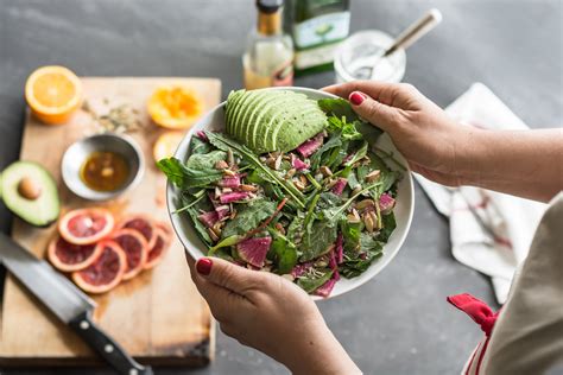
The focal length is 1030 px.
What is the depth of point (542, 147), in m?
0.947
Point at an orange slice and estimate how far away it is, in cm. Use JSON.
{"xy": [54, 94], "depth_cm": 127.8}
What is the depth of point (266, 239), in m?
0.919
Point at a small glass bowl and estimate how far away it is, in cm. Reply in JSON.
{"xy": [367, 53], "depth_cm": 129.6}
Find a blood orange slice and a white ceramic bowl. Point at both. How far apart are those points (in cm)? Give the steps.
Blood orange slice: at (86, 226), depth: about 123.0 cm
White ceramic bowl: at (342, 284), depth: about 93.9 cm
Gap in the image plane: about 29.2 cm
Depth gap = 123.0 - 93.9 = 29.1 cm
Straight-line distance = sqrt(gap in the image plane^2 + depth gap^2) = sqrt(29.2^2 + 29.1^2) = 41.2 cm
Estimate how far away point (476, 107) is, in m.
1.303
